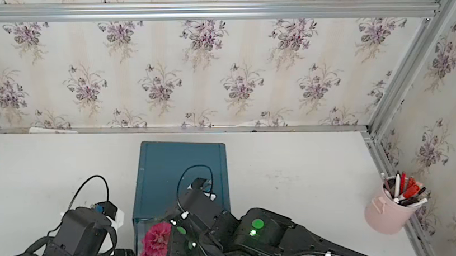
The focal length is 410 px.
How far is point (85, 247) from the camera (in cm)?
57.0
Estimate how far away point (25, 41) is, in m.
1.043
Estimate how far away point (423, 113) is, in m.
1.061
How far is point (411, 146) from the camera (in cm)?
111.9
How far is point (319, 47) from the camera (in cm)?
108.3
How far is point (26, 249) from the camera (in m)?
0.565
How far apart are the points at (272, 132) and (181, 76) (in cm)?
33.5
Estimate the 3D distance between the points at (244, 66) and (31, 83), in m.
0.591
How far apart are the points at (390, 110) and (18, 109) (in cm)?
109.1
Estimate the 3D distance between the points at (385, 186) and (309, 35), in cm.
42.2
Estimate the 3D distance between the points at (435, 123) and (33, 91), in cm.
106.3
